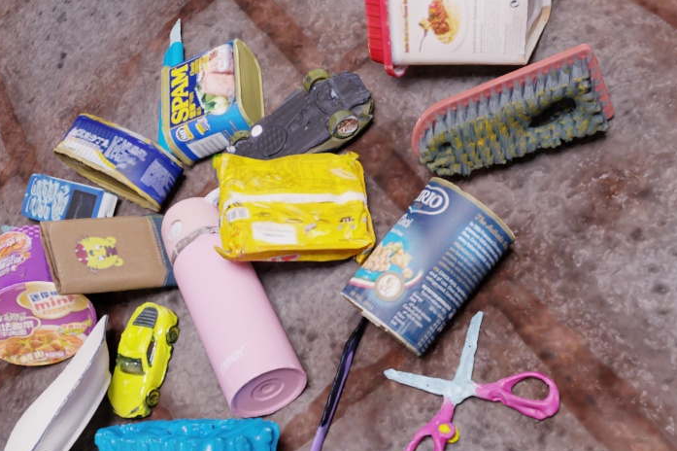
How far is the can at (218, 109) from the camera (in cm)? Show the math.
Opposite edges: (239, 39), (185, 165)
Real size parallel to the image plane ~ 13.0 cm
Size in the image = sqrt((239 - 185)**2 + (165 - 39)**2) = 137 px
Focal length ~ 890 px
Depth = focal length * real size / size in the image = 890 * 13.0 / 137 = 84.5 cm
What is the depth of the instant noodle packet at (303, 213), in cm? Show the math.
Opposite edges: (217, 207), (368, 207)
Real size parallel to the image plane ~ 12.3 cm
Size in the image = 368 - 217 = 151 px
Depth = focal length * real size / size in the image = 890 * 12.3 / 151 = 72.5 cm
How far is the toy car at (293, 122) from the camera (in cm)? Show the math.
Opposite edges: (223, 152), (373, 99)
Real size parallel to the image plane ~ 14.0 cm
Size in the image = sqrt((373 - 223)**2 + (152 - 99)**2) = 159 px
Depth = focal length * real size / size in the image = 890 * 14.0 / 159 = 78.4 cm
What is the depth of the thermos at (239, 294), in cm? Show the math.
Opposite edges: (172, 204), (277, 411)
Real size parallel to the image plane ~ 19.2 cm
Size in the image = sqrt((277 - 172)**2 + (411 - 204)**2) = 232 px
Depth = focal length * real size / size in the image = 890 * 19.2 / 232 = 73.7 cm
